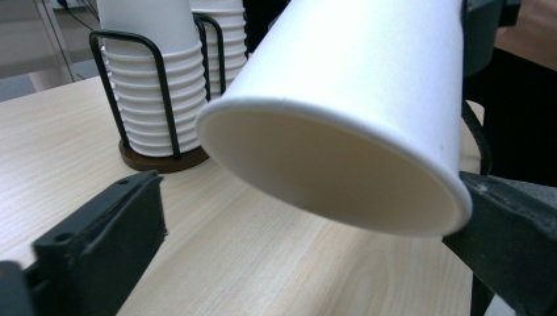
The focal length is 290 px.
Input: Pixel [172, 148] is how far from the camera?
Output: 27.7 cm
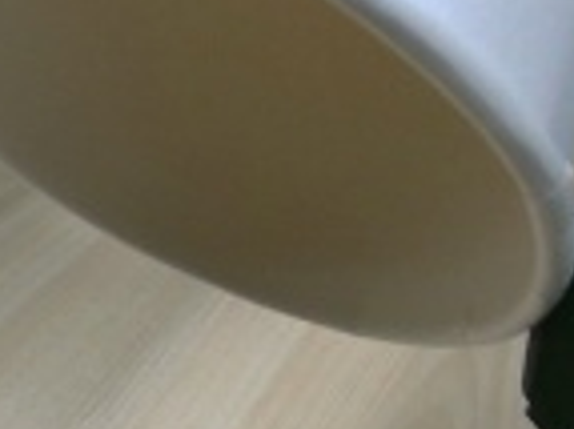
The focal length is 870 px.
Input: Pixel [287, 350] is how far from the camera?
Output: 27.7 cm
